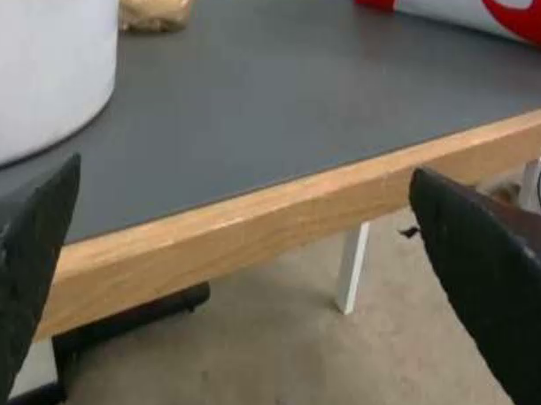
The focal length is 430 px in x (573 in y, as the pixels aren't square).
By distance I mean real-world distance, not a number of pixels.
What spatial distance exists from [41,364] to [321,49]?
889mm

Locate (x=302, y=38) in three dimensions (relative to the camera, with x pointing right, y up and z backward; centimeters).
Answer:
(3.0, 12.3, -43.3)

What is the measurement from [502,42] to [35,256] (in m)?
0.453

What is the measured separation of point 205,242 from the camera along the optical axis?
211 mm

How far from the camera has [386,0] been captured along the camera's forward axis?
1.708 feet

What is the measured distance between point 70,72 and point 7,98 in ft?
0.125

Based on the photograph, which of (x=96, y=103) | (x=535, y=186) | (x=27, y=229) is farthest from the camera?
(x=535, y=186)

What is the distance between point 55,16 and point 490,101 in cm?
30.0

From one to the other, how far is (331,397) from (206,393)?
12.10 inches

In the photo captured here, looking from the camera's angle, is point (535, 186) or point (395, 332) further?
point (535, 186)

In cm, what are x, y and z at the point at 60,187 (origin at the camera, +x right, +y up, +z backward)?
(-5.7, 0.3, -11.0)

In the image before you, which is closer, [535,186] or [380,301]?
[380,301]

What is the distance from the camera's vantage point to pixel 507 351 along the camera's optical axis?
9.8 cm

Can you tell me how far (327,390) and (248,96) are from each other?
907 mm

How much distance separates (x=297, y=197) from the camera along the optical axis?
0.236 meters

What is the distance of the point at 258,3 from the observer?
1.765 ft

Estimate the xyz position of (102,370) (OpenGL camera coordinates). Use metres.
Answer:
(-0.439, -0.328, -1.081)

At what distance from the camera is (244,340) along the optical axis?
1.202 m

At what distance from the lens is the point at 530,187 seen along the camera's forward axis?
66.46 inches

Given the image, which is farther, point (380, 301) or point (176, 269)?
point (380, 301)

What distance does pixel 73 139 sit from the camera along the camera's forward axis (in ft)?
0.833

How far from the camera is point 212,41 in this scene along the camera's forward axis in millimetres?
414

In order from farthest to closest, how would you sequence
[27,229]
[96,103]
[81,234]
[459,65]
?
[459,65], [96,103], [81,234], [27,229]
